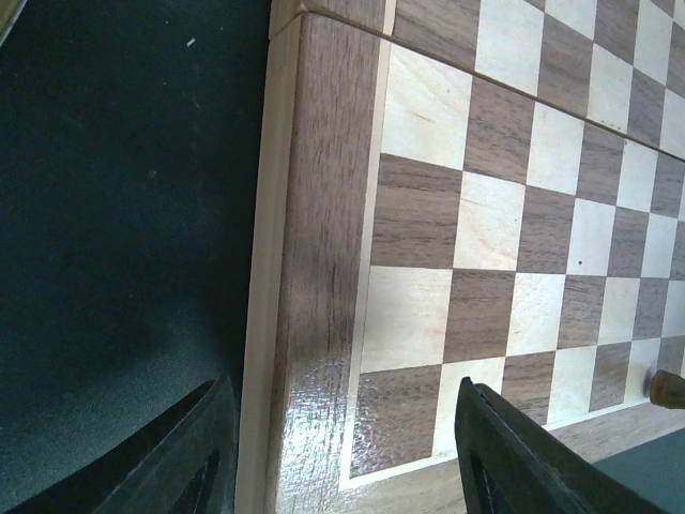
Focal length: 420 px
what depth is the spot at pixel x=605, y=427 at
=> Approx. 7.4 inches
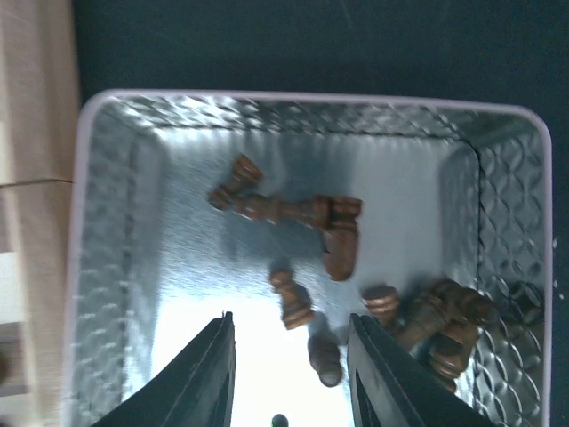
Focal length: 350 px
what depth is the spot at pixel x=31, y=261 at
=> Approx. 5.7 inches
